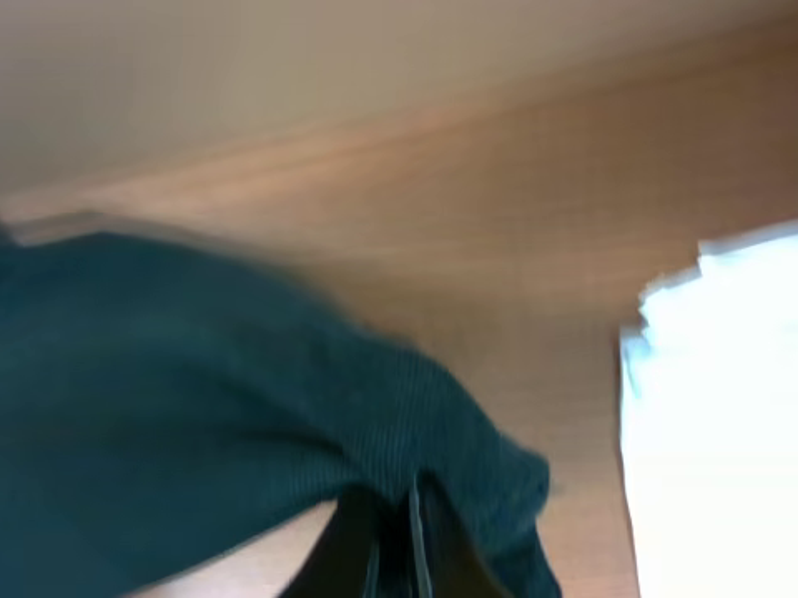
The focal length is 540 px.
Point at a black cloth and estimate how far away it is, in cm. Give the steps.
Position in the image: (127, 399)
Edges: (211, 254), (211, 557)
Size in pixels = 557 − 254 = 303 px
True size ≈ 21.9 cm
Depth = focal length × true size / size in pixels = 540 × 21.9 / 303 = 39.0 cm
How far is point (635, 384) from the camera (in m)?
0.35
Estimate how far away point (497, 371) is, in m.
0.37
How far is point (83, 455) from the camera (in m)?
0.39
